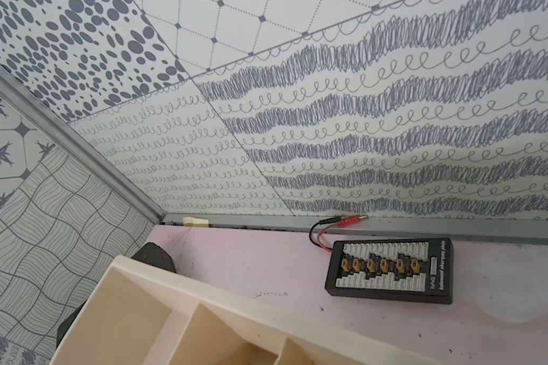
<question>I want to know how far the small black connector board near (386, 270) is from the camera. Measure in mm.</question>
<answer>Looks like 420 millimetres.</answer>
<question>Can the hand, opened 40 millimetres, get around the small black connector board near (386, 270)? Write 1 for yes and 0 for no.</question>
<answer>0</answer>
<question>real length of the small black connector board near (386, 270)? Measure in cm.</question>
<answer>It comes to about 14.1 centimetres.</answer>
